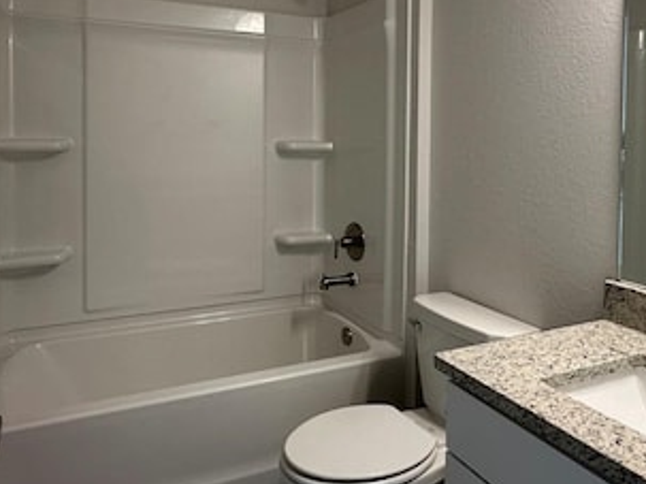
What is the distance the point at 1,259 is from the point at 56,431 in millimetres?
753

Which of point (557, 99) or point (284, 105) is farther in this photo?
point (284, 105)

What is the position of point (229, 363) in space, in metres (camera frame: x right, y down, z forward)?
(-0.43, 0.53, 2.71)

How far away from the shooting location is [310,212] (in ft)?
9.26

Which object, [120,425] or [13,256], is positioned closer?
[120,425]

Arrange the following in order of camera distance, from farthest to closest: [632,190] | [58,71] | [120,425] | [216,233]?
1. [216,233]
2. [58,71]
3. [120,425]
4. [632,190]

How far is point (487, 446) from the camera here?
3.76ft

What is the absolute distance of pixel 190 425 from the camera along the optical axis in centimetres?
193

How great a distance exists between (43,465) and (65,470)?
6 centimetres

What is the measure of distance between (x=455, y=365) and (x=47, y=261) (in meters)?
1.70

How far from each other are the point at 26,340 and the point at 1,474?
0.70 m

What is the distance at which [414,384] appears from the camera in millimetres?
2214

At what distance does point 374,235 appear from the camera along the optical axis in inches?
92.6

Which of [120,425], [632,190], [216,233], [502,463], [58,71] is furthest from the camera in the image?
[216,233]

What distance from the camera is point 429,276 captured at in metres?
2.15

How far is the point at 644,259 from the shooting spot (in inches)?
55.7

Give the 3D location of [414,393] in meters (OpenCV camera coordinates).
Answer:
(0.34, 0.53, 2.21)

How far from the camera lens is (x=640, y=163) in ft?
4.55

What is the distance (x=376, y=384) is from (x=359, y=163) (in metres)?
0.90

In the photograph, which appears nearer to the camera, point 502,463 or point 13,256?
point 502,463

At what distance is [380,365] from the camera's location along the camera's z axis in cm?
221

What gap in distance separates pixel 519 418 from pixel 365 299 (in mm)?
1434

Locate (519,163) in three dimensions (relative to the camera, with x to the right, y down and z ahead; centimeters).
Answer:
(59, -25, 170)
